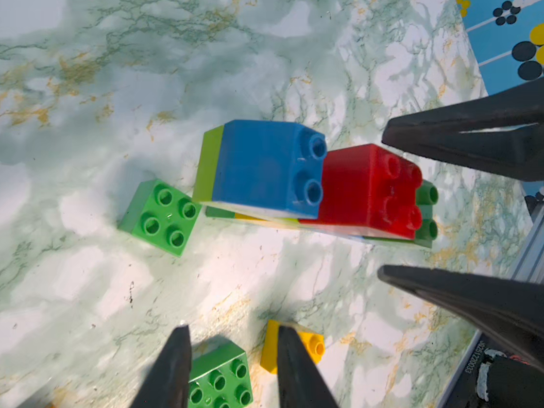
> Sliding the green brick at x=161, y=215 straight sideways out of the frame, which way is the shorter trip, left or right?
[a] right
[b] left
b
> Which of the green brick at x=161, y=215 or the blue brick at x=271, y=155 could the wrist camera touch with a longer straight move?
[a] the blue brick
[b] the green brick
b
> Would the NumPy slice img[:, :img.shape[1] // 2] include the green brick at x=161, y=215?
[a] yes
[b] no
a
